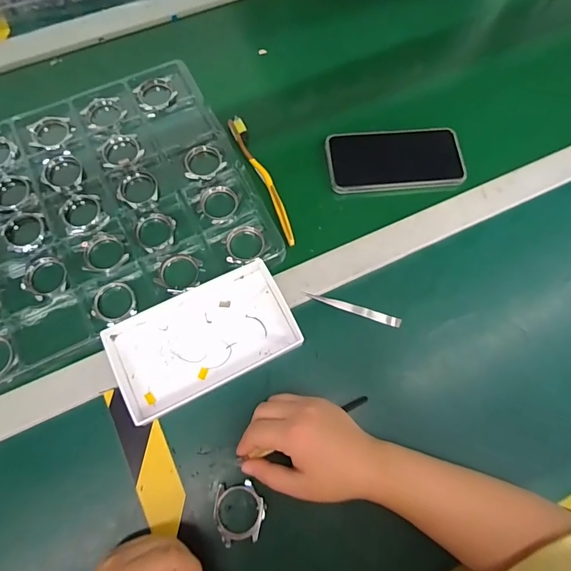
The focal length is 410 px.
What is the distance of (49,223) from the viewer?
464 mm

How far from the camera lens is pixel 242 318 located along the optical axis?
1.427ft

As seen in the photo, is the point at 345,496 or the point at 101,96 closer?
the point at 345,496

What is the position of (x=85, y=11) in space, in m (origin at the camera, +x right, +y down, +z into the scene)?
(-0.276, -0.377, 0.571)

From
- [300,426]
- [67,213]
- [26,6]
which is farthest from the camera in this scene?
[26,6]

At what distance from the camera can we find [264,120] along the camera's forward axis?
2.834ft

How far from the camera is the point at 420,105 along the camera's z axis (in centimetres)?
90.0

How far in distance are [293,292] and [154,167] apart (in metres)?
0.23

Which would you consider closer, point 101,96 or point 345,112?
point 101,96

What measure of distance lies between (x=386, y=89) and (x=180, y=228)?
63.1 cm

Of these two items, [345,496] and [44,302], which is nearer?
[345,496]

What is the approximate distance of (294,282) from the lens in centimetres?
45.4

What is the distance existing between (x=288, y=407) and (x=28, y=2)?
62.0cm

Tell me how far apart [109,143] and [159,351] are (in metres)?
0.26

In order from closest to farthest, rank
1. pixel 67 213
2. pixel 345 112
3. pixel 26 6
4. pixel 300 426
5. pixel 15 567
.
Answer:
pixel 300 426, pixel 15 567, pixel 67 213, pixel 26 6, pixel 345 112

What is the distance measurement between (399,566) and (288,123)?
0.79 metres

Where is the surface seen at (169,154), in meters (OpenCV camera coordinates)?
(-0.139, -0.157, 0.497)

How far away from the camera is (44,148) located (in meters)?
0.50

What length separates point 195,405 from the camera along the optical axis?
408mm

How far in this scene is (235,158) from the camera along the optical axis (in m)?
0.50

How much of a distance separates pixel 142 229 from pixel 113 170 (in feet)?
0.27

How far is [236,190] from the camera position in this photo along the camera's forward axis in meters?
0.49

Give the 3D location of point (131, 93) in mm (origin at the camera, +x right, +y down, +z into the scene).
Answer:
(-194, -241, 520)
